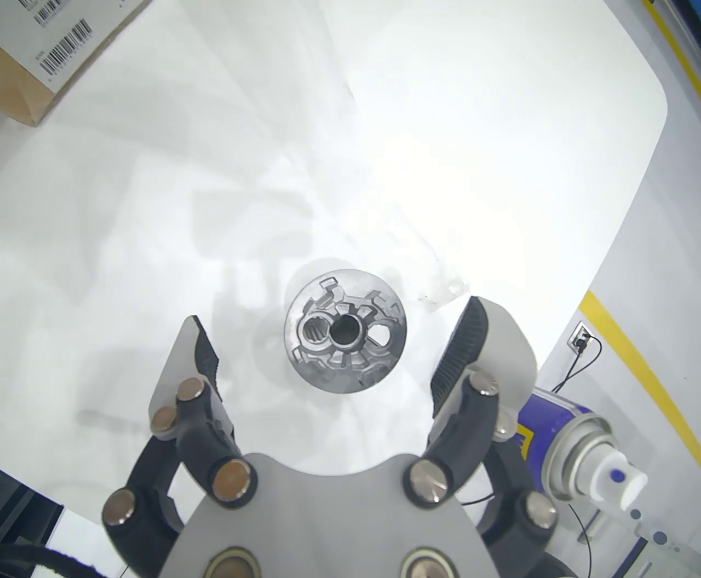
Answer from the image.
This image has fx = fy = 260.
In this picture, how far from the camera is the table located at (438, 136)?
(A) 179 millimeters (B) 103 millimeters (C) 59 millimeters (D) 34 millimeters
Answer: A
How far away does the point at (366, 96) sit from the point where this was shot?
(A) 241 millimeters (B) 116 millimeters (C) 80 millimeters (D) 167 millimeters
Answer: D
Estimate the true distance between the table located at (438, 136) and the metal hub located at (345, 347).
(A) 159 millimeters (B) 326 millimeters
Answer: A
